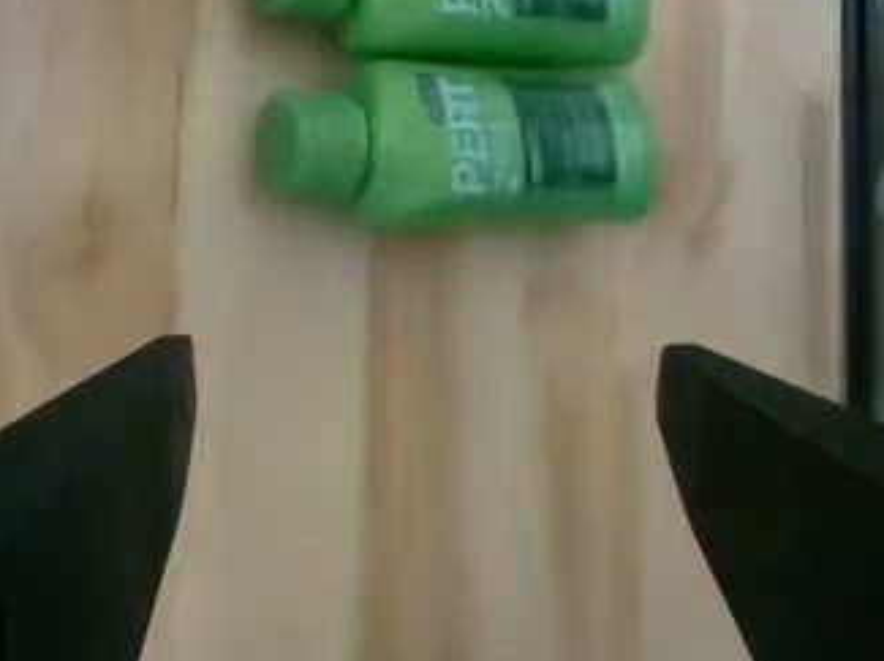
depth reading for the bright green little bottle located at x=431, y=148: 18.2 centimetres.
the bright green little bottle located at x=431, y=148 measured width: 3.3 centimetres.
